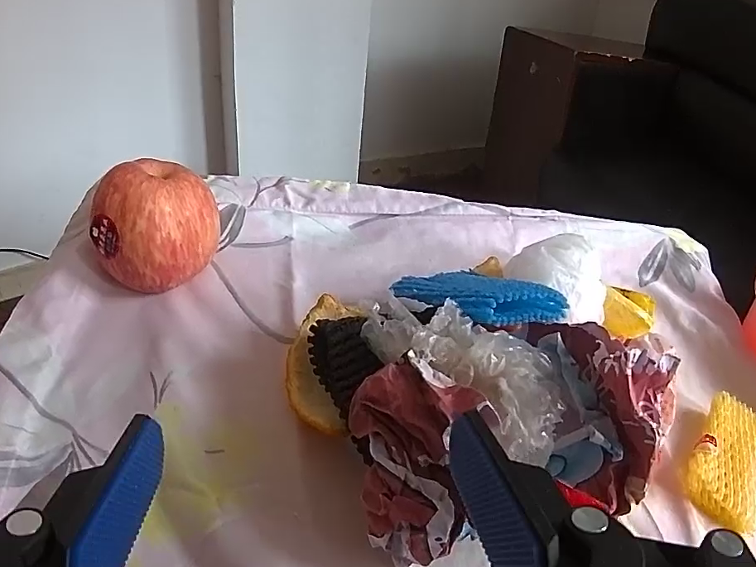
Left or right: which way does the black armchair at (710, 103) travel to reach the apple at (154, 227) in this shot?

Left

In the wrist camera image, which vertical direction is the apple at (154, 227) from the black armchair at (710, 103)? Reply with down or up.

Down

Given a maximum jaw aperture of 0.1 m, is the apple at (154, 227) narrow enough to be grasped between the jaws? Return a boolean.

True

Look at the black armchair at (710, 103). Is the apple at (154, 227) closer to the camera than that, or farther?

Closer

